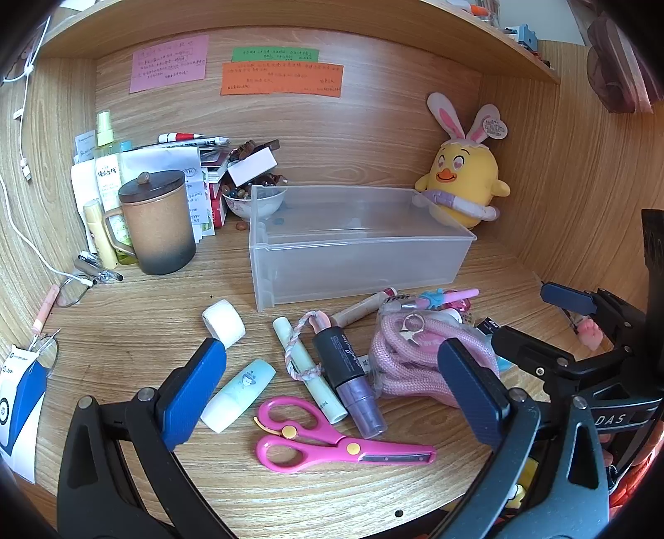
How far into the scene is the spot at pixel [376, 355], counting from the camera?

18.2 centimeters

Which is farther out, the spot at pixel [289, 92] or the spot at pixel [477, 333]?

The spot at pixel [289, 92]

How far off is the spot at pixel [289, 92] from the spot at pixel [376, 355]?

41.9 centimeters

